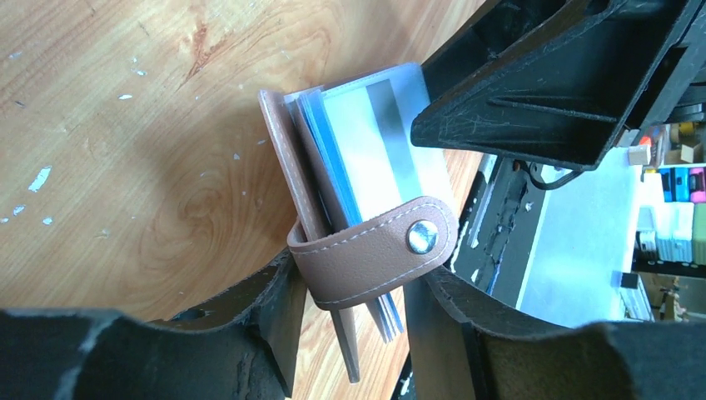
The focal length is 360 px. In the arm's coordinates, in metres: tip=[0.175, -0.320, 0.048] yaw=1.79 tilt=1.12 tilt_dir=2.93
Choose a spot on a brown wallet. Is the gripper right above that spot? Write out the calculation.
Brown wallet: pixel (359, 262)
Going straight down, the gripper lands at: (302, 242)
Offset right in the image: about -0.032 m (measured in the arm's xy plane; from this camera angle, the point appears right of the landing spot)
Offset up in the image: about -0.002 m
Image right, in the arm's axes = (cos(yaw), sin(yaw)) = (cos(1.79), sin(1.79)) = (-0.217, 0.976)
Image up, in the arm's axes = (-sin(yaw), cos(yaw)) = (-0.976, -0.217)
Move = offset right * image right + offset up * image up = -0.032 * (-0.217, 0.976) + (-0.002) * (-0.976, -0.217) = (0.009, -0.031) m
Goal = tip + move = (0.175, -0.320) + (0.009, -0.031) = (0.184, -0.351) m
Length of the move = sqrt(0.009^2 + (-0.031)^2) = 0.032 m
Lined up (within 0.02 m)? 0.032 >= 0.02, so no
